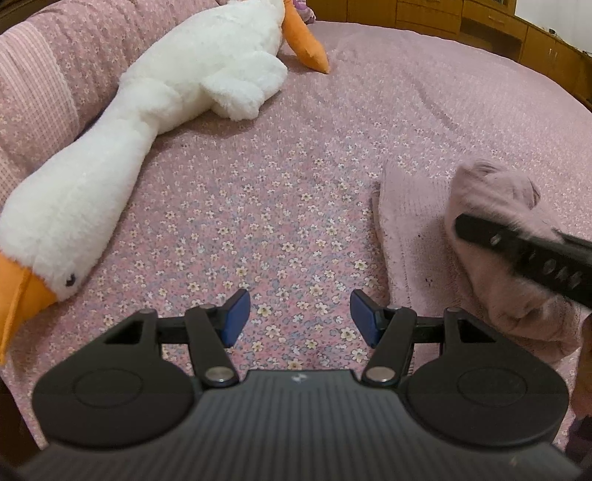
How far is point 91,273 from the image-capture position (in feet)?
0.759

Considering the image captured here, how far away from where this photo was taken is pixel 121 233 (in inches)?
10.63

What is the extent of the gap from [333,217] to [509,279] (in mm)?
180

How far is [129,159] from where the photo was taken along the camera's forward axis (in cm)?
27.5

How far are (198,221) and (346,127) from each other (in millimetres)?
258

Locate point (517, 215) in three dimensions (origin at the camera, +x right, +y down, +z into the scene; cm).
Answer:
(15.1, -1.0, 14.8)

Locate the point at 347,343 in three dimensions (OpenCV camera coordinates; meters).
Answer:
(0.037, 0.087, 0.198)

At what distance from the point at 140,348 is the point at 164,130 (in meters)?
0.405

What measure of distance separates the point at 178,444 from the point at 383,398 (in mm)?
44

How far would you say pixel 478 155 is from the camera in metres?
0.355

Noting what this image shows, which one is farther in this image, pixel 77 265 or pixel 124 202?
pixel 124 202

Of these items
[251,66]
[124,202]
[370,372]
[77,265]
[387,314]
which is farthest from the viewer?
[251,66]

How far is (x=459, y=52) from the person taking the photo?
86.1cm

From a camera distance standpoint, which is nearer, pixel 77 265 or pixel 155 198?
pixel 77 265

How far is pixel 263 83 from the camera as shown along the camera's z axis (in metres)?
0.411

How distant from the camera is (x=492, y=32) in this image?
1.453 meters

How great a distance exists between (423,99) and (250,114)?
0.343 metres

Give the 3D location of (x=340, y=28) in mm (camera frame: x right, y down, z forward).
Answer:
(190, -924, 1009)

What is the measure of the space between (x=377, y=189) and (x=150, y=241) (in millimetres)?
258

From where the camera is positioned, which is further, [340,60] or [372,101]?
[340,60]

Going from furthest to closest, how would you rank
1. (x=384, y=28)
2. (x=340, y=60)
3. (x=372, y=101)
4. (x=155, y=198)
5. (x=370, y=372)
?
1. (x=384, y=28)
2. (x=340, y=60)
3. (x=372, y=101)
4. (x=155, y=198)
5. (x=370, y=372)

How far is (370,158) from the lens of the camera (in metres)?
0.346

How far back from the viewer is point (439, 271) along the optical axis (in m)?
0.214
